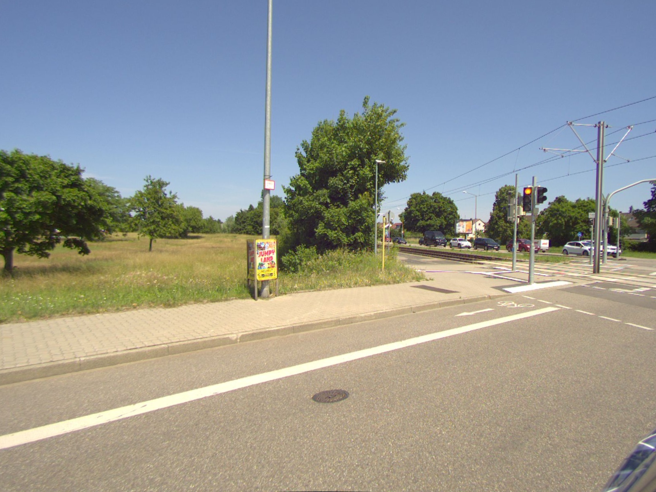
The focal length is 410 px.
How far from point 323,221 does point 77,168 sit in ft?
45.2

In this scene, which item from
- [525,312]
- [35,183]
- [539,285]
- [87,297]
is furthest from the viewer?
[35,183]

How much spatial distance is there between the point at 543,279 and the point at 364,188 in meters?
11.4

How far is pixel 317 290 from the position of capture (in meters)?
9.91

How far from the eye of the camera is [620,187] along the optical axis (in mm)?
28270

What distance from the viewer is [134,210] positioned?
43.7 m

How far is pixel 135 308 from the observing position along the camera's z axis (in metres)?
7.37

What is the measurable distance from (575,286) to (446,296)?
637 centimetres

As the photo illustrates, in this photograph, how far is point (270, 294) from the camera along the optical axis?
29.4 ft

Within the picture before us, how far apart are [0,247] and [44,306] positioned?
19333 millimetres

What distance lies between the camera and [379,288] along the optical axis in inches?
414

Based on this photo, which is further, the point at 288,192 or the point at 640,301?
the point at 288,192

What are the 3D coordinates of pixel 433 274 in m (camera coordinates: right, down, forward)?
(3.86, 1.00, 14.89)

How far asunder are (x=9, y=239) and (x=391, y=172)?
21.9 metres

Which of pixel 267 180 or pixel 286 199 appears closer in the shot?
pixel 267 180

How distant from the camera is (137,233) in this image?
141 ft

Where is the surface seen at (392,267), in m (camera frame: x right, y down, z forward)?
(2.27, 0.73, 14.26)

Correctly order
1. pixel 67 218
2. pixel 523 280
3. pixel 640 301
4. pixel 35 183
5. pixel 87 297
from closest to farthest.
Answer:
pixel 87 297
pixel 640 301
pixel 523 280
pixel 35 183
pixel 67 218

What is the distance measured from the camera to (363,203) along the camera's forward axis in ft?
72.7

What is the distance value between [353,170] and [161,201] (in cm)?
2795

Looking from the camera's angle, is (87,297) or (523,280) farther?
(523,280)

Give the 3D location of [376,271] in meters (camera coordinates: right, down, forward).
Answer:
(1.50, 0.76, 12.71)

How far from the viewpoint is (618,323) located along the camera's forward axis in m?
7.48
